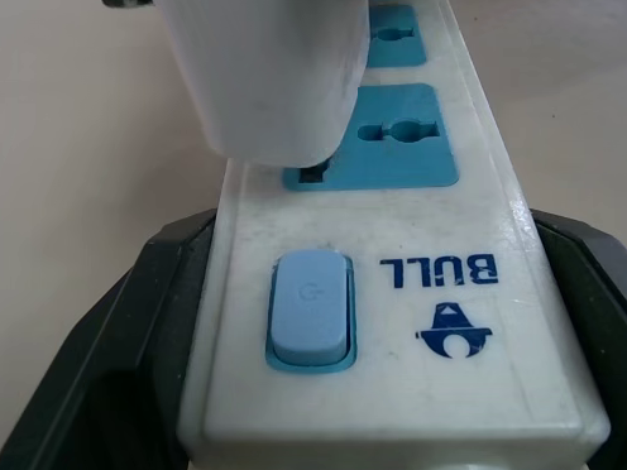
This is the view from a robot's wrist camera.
[request] Which side edge, right or left, would the power strip leave the frame through if it took the longest horizontal path out?
[reply] Left.
[request] If the power strip and the blue switch traded places in a tray, with the blue switch moving to where the power strip is, which way in the image would the blue switch move, right or left?
[reply] Right.
